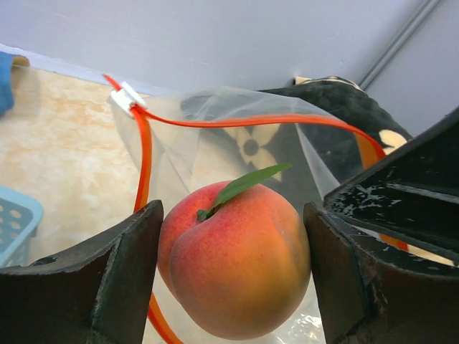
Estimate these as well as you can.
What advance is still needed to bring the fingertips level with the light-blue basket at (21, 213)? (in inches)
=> 1.6 inches along the approach axis.
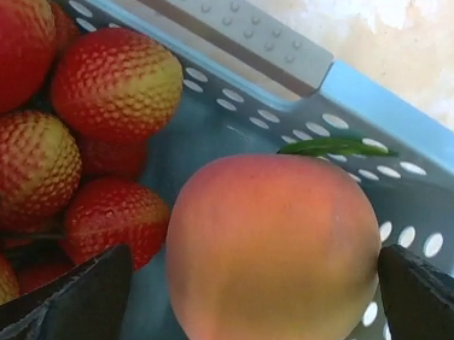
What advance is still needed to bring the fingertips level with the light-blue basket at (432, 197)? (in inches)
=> 0.7 inches along the approach axis.
